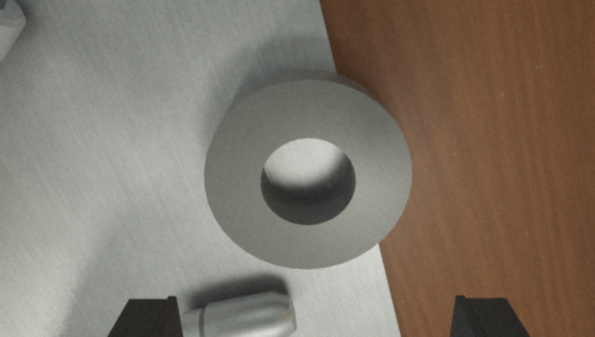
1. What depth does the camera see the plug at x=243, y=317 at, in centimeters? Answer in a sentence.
From the viewpoint of this photo, the plug at x=243, y=317 is 16.5 centimeters away.
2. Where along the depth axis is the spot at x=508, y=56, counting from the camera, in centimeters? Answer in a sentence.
Seen from the camera, the spot at x=508, y=56 lies at a depth of 14.6 centimeters.
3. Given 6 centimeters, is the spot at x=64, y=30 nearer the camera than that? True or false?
false
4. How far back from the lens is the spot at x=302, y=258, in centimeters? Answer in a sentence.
From the viewpoint of this photo, the spot at x=302, y=258 is 15.2 centimeters away.
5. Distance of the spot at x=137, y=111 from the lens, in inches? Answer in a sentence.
The spot at x=137, y=111 lies at roughly 5.9 inches from the camera.
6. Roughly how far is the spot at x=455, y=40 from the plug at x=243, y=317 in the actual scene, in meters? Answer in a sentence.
Taking depth into account, the spot at x=455, y=40 and the plug at x=243, y=317 are 0.129 meters apart.
